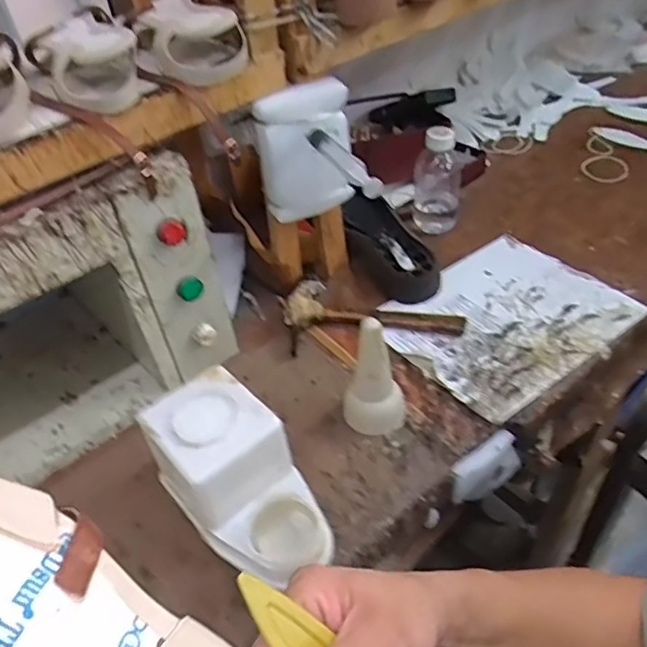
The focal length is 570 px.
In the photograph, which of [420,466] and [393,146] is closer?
[420,466]

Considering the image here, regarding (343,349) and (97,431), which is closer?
(97,431)

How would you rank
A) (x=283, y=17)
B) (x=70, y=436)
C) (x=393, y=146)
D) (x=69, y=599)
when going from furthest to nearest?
(x=393, y=146), (x=70, y=436), (x=283, y=17), (x=69, y=599)

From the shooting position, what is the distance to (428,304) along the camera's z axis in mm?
784

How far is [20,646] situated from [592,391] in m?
0.697

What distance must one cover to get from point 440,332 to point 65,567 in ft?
1.888

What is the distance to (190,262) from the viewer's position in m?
0.636

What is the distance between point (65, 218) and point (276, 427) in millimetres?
272

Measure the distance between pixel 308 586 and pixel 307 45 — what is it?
54.3cm

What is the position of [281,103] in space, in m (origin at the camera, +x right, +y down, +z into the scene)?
(-0.049, -0.258, 0.671)

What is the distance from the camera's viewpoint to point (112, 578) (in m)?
0.234

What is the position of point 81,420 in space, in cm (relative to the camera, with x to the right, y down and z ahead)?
(-29.1, 11.6, 68.8)

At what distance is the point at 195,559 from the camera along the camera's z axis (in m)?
0.552

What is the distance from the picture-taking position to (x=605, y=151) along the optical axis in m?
1.079

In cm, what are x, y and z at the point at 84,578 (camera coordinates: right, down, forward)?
(-9.4, 10.1, 22.6)

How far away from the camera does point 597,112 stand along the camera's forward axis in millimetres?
1210

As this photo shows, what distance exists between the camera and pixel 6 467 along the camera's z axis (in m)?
0.637

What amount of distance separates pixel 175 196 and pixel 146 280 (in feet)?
0.316

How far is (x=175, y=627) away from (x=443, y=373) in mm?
501

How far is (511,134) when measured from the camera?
3.781 ft

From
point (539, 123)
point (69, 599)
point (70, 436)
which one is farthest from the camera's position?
point (539, 123)

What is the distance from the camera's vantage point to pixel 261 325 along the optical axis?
0.793 meters

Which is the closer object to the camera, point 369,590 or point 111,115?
point 369,590
